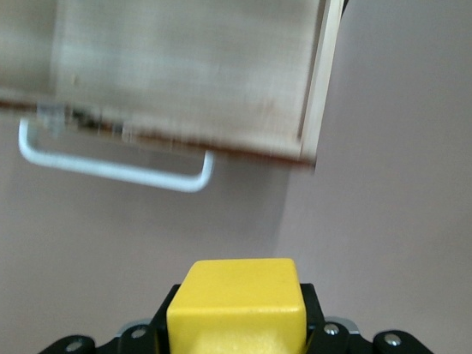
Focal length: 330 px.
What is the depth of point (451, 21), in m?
0.399
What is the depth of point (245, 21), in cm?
29.1
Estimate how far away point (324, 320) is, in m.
0.122
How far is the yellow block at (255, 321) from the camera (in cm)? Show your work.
Real size ≈ 4.9 cm
Opposite edges: (167, 321), (305, 321)
Size in pixels = 305 − 167 = 138 px
Depth = focal length × real size ÷ size in pixels = 330 × 4.9 ÷ 138 = 11.7 cm
